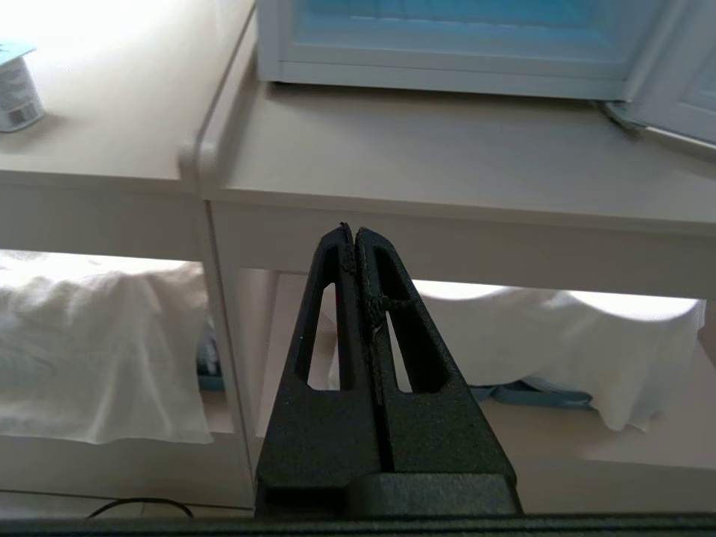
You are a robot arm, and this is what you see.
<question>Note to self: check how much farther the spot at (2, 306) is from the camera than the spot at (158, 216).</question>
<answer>roughly 26.2 cm</answer>
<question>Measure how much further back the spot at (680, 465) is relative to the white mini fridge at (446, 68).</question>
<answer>roughly 33.5 cm</answer>
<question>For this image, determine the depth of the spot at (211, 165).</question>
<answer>roughly 36.7 cm</answer>
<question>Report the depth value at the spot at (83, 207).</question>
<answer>roughly 39.6 cm</answer>
